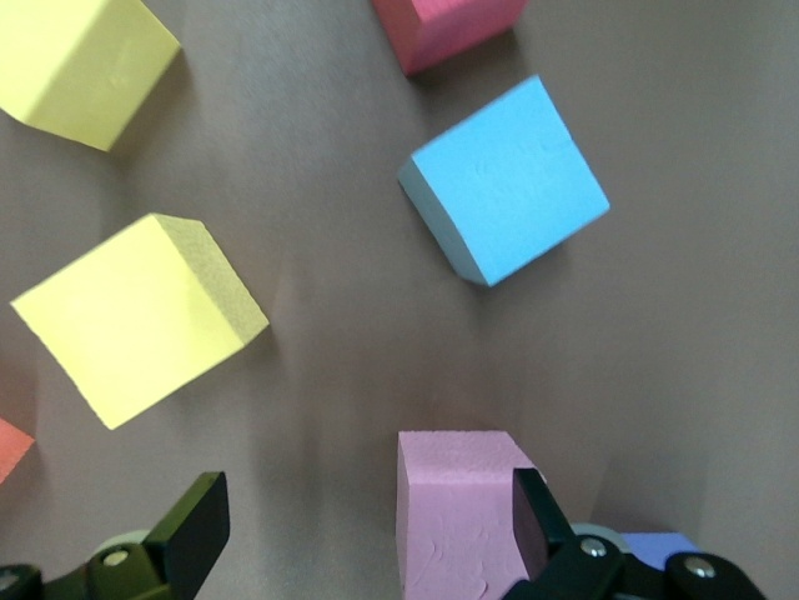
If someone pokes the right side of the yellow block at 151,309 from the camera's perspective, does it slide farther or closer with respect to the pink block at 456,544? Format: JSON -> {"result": "farther"}
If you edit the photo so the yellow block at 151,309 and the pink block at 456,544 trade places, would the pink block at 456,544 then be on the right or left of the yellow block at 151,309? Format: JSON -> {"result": "left"}
